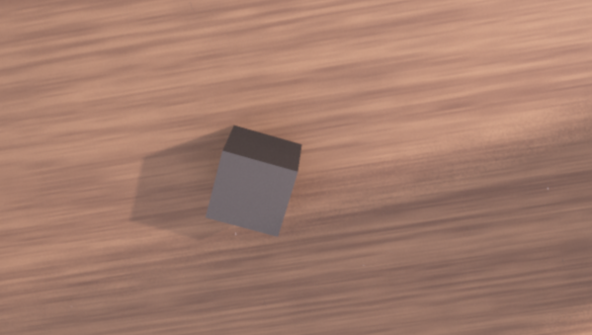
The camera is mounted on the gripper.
Query: How far back from the lens is the block at <254, 181>? Measure in inches. Answer in JSON.
Result: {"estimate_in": 13.9}
Query: depth of the spot at <292, 308>
Measure in inches. Answer in JSON.
Result: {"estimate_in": 17.1}
Query: Range to the spot at <487, 182>? Measure in inches. Answer in JSON.
Result: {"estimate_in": 15.4}
